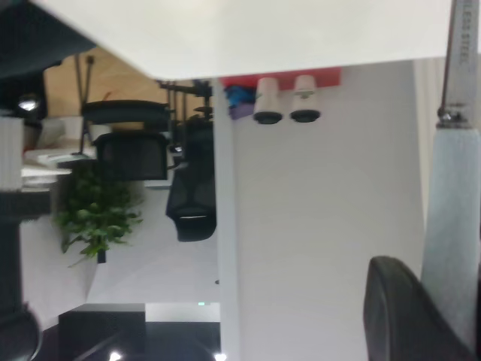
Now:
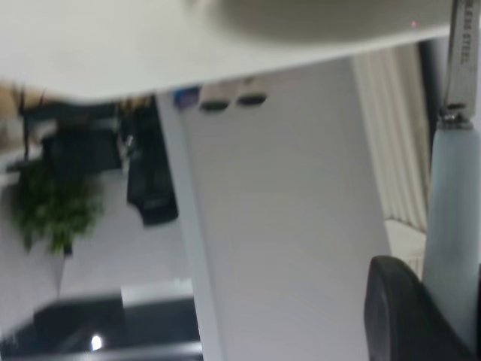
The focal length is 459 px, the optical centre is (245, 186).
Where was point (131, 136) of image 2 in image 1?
[180, 147]
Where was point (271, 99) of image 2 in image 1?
[326, 116]
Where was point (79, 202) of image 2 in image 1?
[120, 209]
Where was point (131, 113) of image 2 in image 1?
[184, 124]
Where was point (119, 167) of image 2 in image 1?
[165, 177]
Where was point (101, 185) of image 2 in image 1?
[143, 194]
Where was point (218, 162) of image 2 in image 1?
[264, 174]
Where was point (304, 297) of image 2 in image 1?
[334, 323]
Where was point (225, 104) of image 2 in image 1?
[280, 116]
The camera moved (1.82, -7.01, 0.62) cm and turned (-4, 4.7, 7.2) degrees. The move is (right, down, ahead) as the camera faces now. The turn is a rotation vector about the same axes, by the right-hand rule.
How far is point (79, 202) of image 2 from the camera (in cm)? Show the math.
In image 1: (120, 209)
Lens distortion: small
Corrected for the turn = (120, 209) rotated by (4, -4.7, -7.2) degrees = (81, 195)
Shift in y = 195 - 202 = -7 px, too small to triangulate
Estimated depth: about 523.1 cm
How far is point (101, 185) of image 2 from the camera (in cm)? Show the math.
In image 1: (143, 194)
Lens distortion: small
Corrected for the turn = (143, 194) rotated by (4, -4.7, -7.2) degrees = (103, 177)
Shift in y = 177 - 185 = -8 px, too small to triangulate
Estimated depth: about 513.2 cm
